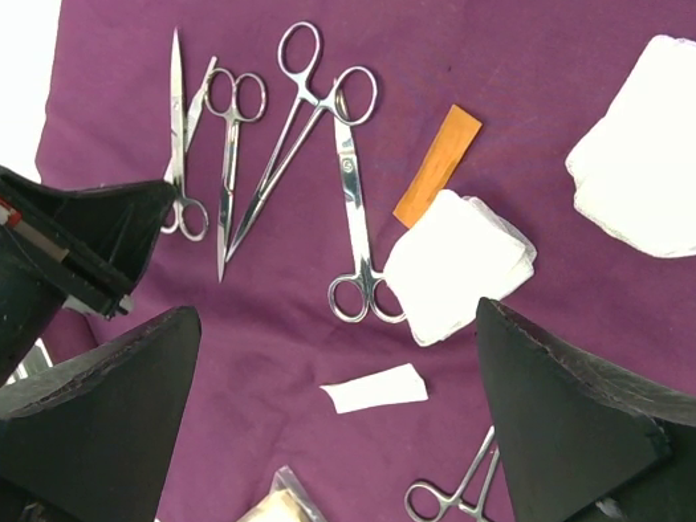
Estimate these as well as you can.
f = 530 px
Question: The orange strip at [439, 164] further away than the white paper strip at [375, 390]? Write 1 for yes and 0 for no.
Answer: 0

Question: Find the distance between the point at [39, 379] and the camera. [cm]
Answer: about 9.3 cm

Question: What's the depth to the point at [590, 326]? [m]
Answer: about 0.235 m

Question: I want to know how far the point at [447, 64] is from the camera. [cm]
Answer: about 24.1 cm

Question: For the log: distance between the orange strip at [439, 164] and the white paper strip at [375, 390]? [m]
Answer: about 0.135 m

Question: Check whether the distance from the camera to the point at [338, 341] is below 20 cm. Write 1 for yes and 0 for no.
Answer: 0

